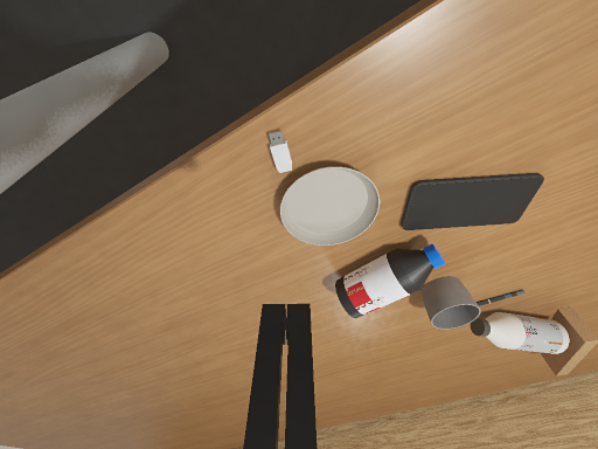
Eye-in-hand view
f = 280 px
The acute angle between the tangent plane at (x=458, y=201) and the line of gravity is 90°.
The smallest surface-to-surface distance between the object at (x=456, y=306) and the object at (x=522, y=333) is 2.7 in.
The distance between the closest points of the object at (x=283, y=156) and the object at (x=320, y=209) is 0.4 in.
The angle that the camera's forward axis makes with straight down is 42°.
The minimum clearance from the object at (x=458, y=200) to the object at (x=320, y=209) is 1.6 in.
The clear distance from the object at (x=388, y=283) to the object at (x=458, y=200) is 0.7 in.
